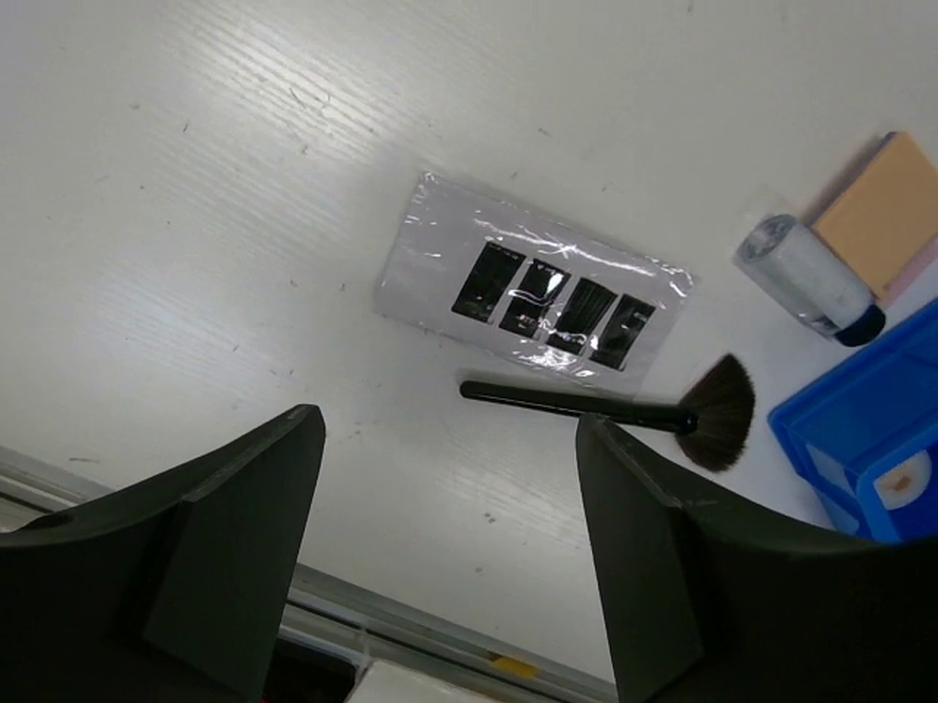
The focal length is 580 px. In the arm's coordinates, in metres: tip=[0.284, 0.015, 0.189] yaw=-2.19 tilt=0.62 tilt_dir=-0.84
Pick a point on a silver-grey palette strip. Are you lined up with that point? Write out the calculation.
Silver-grey palette strip: at (535, 293)
Where the gripper would land if lowered straight down: (409, 299)
Gap right in the picture ≈ 0.071 m
Gap up in the picture ≈ 0.002 m
Picture right, in the arm's axes = (cos(yaw), sin(yaw)) = (cos(-2.19), sin(-2.19)) = (-0.580, -0.814)
Picture up, in the arm's axes = (-sin(yaw), cos(yaw)) = (0.814, -0.580)
Move = gap right × picture right + gap up × picture up = 0.071 × (-0.580, -0.814) + 0.002 × (0.814, -0.580) = (-0.040, -0.059) m
Goal = tip + move = (0.284, 0.015) + (-0.040, -0.059) = (0.244, -0.044) m
Distance to move = √((-0.040)² + (-0.059)²) = 0.071 m
Lined up (within 0.02 m)? 0.071 ≥ 0.02, so no
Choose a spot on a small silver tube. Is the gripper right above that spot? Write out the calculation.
Small silver tube: at (803, 276)
Where the gripper would land if lowered straight down: (409, 299)
Gap right in the picture ≈ 0.213 m
Gap up in the picture ≈ 0.015 m
Picture right, in the arm's axes = (cos(yaw), sin(yaw)) = (cos(-2.19), sin(-2.19)) = (-0.580, -0.814)
Picture up, in the arm's axes = (-sin(yaw), cos(yaw)) = (0.814, -0.580)
Move = gap right × picture right + gap up × picture up = 0.213 × (-0.580, -0.814) + 0.015 × (0.814, -0.580) = (-0.111, -0.182) m
Goal = tip + move = (0.284, 0.015) + (-0.111, -0.182) = (0.173, -0.167) m
Distance to move = √((-0.111)² + (-0.182)²) = 0.213 m
Lined up (within 0.02 m)? 0.213 ≥ 0.02, so no
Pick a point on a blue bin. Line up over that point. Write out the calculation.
Blue bin: at (865, 425)
Where the gripper would land if lowered straight down: (409, 299)
Gap right in the picture ≈ 0.253 m
Gap up in the picture ≈ -0.068 m
Picture right, in the arm's axes = (cos(yaw), sin(yaw)) = (cos(-2.19), sin(-2.19)) = (-0.580, -0.814)
Picture up, in the arm's axes = (-sin(yaw), cos(yaw)) = (0.814, -0.580)
Move = gap right × picture right + gap up × picture up = 0.253 × (-0.580, -0.814) + (-0.068) × (0.814, -0.580) = (-0.202, -0.167) m
Goal = tip + move = (0.284, 0.015) + (-0.202, -0.167) = (0.082, -0.152) m
Distance to move = √((-0.202)² + (-0.167)²) = 0.262 m
Lined up to begin with (within 0.02 m)? 0.262 ≥ 0.02, so no
